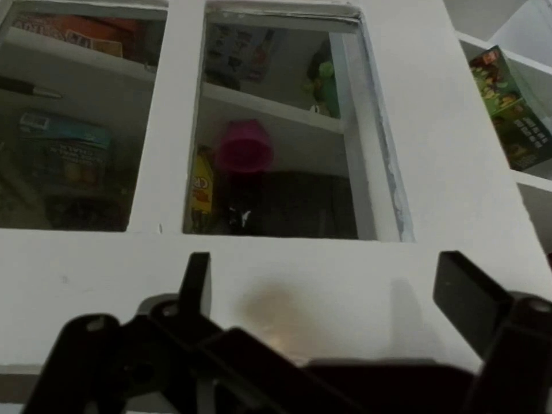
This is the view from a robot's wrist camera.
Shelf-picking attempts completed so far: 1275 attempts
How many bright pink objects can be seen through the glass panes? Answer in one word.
One

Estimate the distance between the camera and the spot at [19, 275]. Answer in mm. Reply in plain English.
Roughly 175 mm.

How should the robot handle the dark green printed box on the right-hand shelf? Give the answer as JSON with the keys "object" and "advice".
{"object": "dark green printed box", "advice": "Grip it gently by its sides so it isn't crushed, and lift it clear of the shelf edge before moving it away."}

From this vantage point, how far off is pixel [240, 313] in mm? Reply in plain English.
Its depth is about 178 mm.

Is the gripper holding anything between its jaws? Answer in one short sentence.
No, there is nothing held between the jaws.

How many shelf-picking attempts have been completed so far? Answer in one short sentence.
So far, 1275 attempts have been completed.

